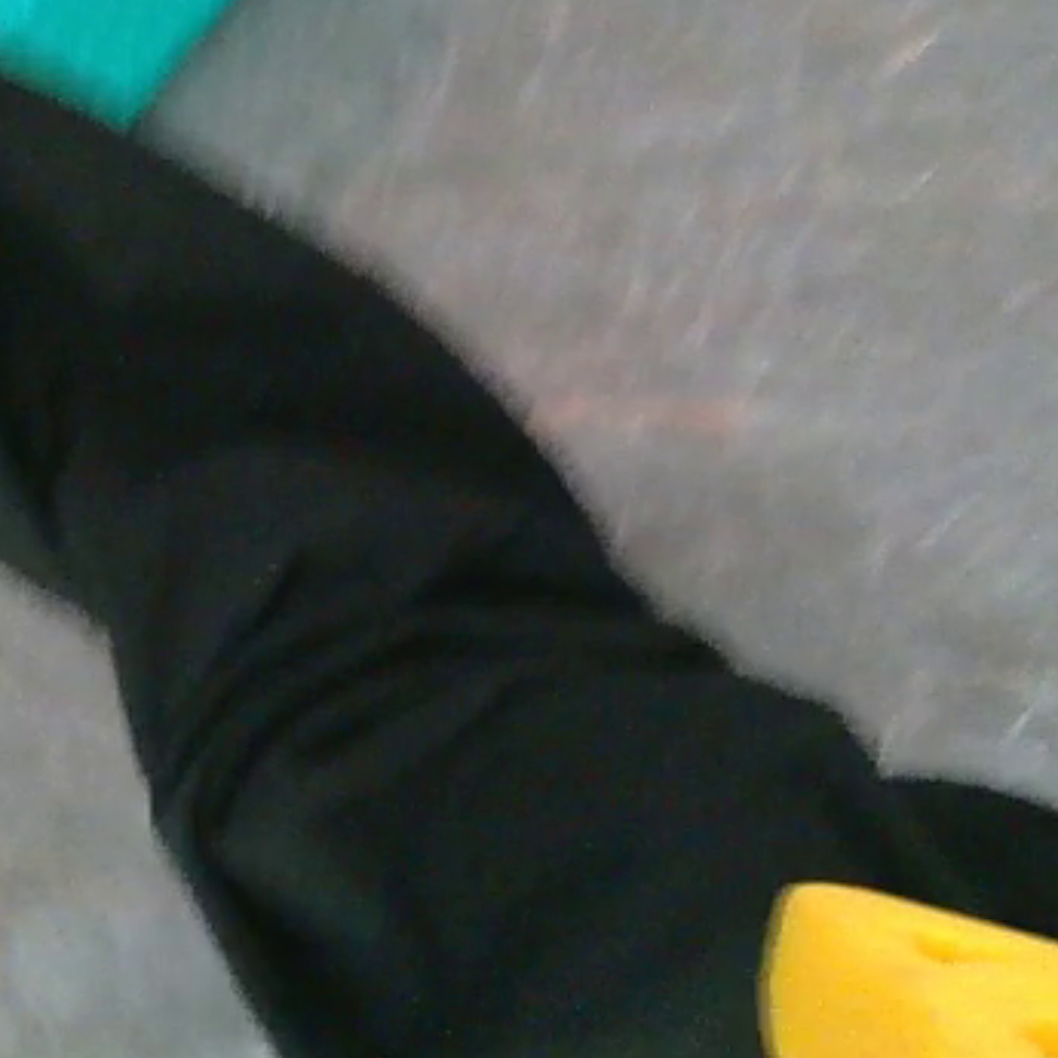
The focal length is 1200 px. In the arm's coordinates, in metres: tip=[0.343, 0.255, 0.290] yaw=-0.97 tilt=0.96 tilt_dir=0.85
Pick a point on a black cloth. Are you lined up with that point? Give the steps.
Black cloth: pixel (486, 826)
Where the gripper would land, going straight down: (617, 1025)
Gap right in the picture ≈ -0.022 m
Gap up in the picture ≈ 0.037 m
Picture right, in the arm's axes = (cos(yaw), sin(yaw)) = (cos(-0.97), sin(-0.97)) = (0.565, -0.825)
Picture up, in the arm's axes = (-sin(yaw), cos(yaw)) = (0.825, 0.565)
Move = gap right × picture right + gap up × picture up = -0.022 × (0.565, -0.825) + 0.037 × (0.825, 0.565) = (0.018, 0.039) m
Goal = tip + move = (0.343, 0.255) + (0.018, 0.039) = (0.361, 0.294) m
Length of the move = √(0.018² + 0.039²) = 0.043 m
Lined up (within 0.02 m)? 0.043 ≥ 0.02, so no
